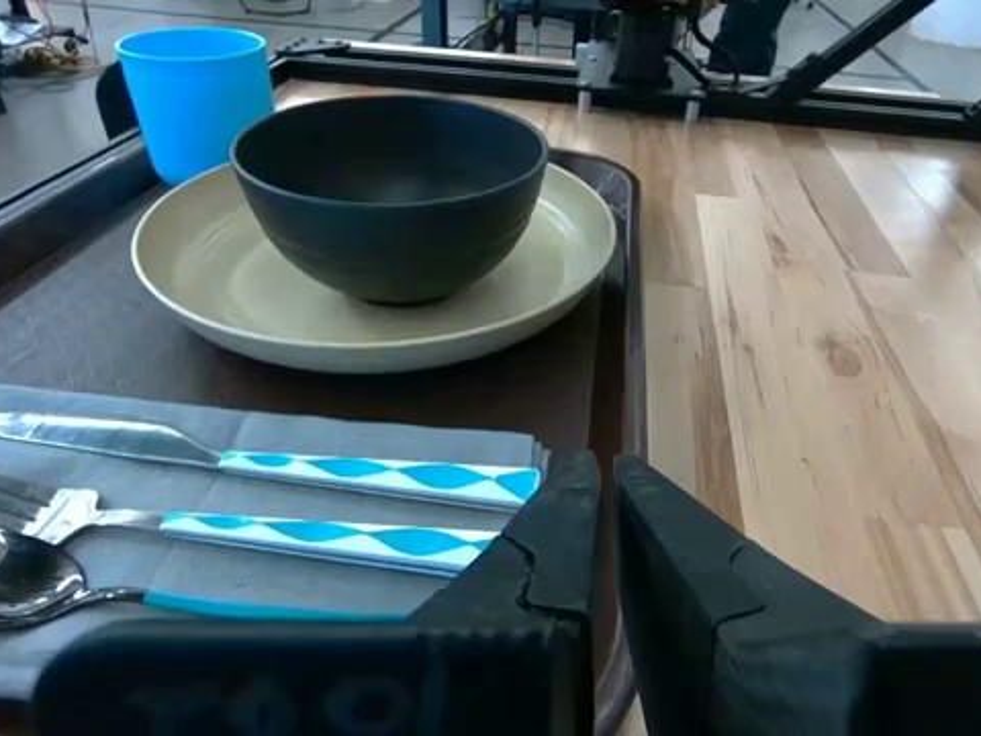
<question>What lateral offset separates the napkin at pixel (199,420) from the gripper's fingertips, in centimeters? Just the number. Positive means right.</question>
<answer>-15.3</answer>
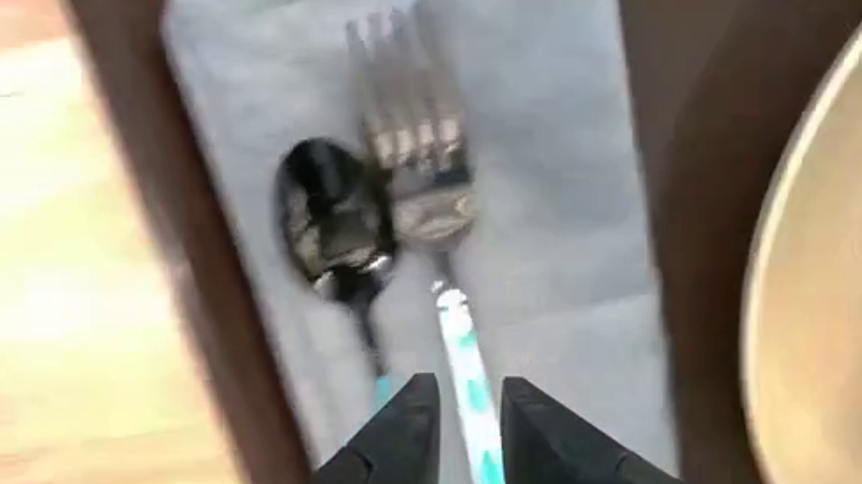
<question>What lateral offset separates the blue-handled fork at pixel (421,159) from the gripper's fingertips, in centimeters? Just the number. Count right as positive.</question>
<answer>-1.1</answer>
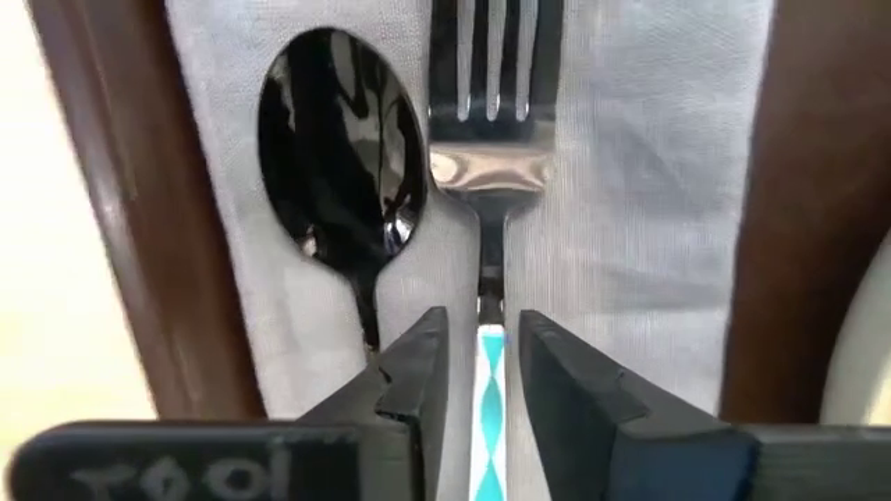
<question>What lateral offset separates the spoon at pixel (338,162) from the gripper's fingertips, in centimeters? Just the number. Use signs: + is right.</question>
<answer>-3.3</answer>
